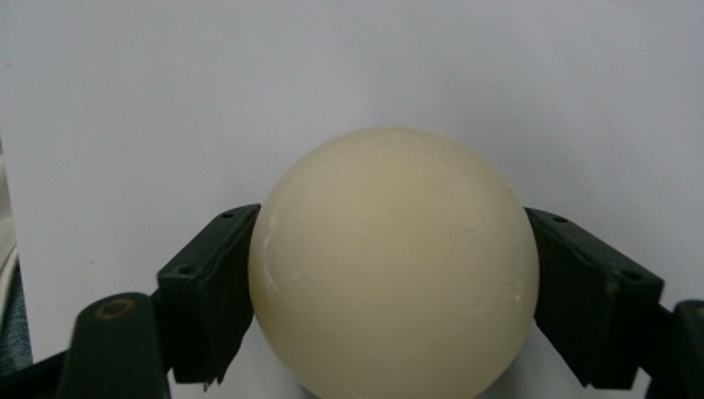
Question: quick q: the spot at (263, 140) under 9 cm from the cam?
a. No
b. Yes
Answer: a. No

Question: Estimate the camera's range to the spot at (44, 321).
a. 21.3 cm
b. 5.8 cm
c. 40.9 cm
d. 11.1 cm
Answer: d. 11.1 cm

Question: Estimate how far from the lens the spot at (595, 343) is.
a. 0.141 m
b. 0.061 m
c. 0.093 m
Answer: b. 0.061 m

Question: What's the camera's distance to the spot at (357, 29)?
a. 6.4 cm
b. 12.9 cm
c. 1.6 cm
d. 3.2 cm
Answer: b. 12.9 cm

